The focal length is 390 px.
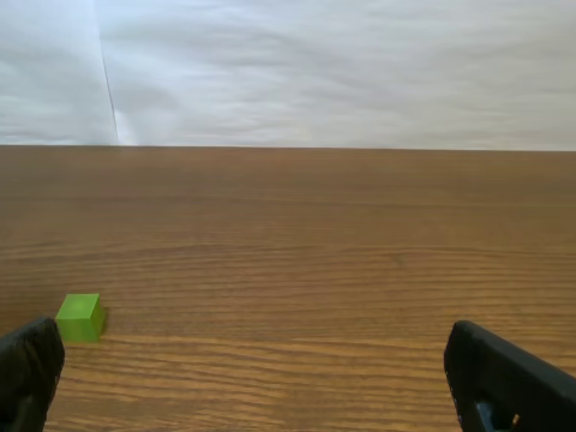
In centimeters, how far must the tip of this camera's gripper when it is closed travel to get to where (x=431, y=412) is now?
22.2

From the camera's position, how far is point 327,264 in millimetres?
388

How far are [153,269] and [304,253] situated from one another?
0.150 metres

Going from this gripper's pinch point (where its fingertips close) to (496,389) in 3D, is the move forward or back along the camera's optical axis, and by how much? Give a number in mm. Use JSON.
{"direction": "back", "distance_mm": 18}

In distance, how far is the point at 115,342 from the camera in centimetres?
29.4

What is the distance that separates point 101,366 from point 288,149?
1.397 ft

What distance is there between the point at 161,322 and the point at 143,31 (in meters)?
0.409

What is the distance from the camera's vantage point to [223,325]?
1.034ft

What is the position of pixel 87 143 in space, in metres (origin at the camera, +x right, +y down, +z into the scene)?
(-0.325, -0.117, 0.606)

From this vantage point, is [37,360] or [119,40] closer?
[37,360]

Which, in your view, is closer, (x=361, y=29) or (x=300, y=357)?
(x=300, y=357)

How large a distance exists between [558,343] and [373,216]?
0.207 m

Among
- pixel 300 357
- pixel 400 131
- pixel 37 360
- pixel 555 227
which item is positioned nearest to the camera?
pixel 37 360

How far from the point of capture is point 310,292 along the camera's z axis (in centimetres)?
35.4

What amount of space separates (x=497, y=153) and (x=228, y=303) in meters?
0.511

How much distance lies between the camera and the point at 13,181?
1.624 feet

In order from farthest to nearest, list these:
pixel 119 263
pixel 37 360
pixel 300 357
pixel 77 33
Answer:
pixel 77 33
pixel 119 263
pixel 300 357
pixel 37 360

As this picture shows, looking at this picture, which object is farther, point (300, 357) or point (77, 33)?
point (77, 33)

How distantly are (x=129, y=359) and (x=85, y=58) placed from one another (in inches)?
17.78

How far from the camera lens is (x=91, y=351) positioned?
0.285 m

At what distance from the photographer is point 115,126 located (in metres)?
0.592

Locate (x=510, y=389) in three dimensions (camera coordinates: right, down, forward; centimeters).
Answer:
(4.0, 3.2, 7.4)

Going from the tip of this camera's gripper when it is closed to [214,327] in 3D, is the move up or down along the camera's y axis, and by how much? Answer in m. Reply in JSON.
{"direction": "down", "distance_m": 0.060}

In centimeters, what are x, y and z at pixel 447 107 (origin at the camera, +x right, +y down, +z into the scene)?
(23.4, -16.1, 60.3)

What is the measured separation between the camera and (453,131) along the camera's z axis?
625 mm

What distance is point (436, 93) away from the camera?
1.937 feet

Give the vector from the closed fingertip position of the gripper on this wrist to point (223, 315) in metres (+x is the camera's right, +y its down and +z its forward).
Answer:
(-0.046, 0.053, 0.228)
